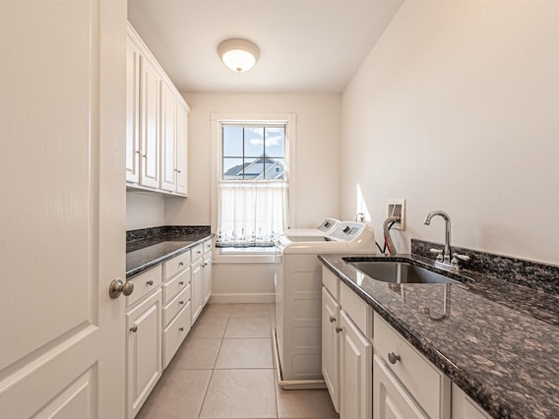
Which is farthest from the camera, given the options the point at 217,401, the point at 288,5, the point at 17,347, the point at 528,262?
the point at 288,5

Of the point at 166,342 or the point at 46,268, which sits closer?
the point at 46,268

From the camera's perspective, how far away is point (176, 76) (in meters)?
2.71

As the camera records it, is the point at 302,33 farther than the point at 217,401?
Yes

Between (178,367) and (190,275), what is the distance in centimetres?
68

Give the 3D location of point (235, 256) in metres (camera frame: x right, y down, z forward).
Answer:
(-0.54, 0.57, 3.13)

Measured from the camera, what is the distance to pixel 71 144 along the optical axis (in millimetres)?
603

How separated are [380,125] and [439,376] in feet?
6.49

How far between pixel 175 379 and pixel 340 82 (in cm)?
315

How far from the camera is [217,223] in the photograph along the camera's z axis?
10.2 feet

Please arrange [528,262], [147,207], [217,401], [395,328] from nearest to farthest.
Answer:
[395,328] < [528,262] < [217,401] < [147,207]

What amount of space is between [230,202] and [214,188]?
26 centimetres

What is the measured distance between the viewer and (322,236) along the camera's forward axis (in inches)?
92.6

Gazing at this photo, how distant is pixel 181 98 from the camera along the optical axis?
8.89 feet

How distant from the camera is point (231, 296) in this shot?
310 centimetres

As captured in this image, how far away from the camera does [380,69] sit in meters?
2.18

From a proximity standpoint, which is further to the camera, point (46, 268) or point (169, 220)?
point (169, 220)

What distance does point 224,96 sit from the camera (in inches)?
122

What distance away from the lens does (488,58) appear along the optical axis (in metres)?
1.15

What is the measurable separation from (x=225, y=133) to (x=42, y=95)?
2796 mm

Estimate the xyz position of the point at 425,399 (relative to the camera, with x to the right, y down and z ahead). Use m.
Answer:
(0.33, 0.43, 0.61)

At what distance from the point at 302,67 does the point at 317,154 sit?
989mm

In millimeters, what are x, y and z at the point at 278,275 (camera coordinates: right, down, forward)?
(-18, 543, 2129)
